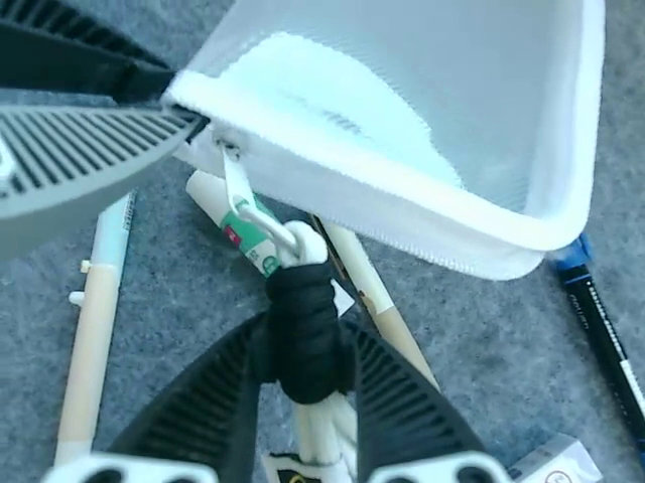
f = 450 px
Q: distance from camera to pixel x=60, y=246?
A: 18.9 centimetres
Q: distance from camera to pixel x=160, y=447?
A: 7.9 centimetres
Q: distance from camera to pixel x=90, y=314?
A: 17.3 centimetres
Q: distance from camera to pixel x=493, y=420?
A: 18.3 centimetres
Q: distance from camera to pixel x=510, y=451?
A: 18.1 centimetres
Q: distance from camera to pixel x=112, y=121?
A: 10.5 centimetres
